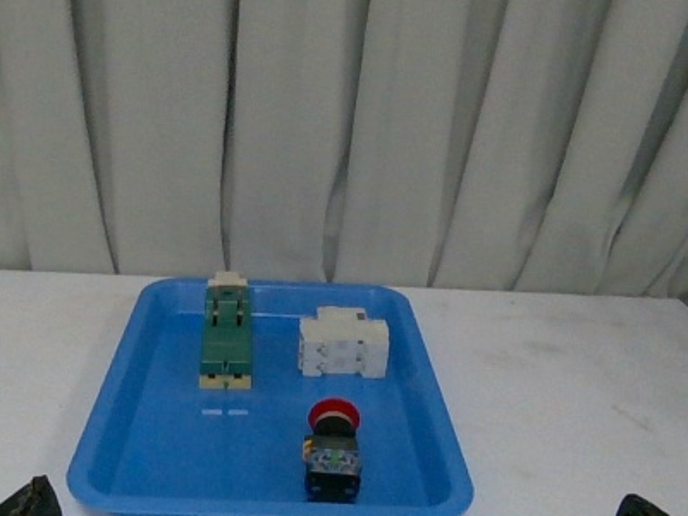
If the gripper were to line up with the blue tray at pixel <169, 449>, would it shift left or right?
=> left
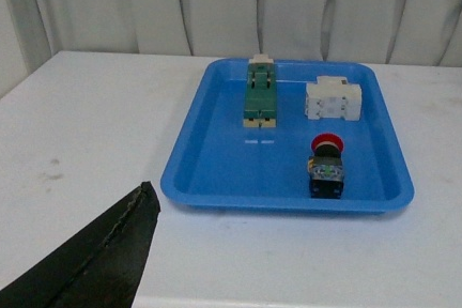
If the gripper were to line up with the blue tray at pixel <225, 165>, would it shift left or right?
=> left
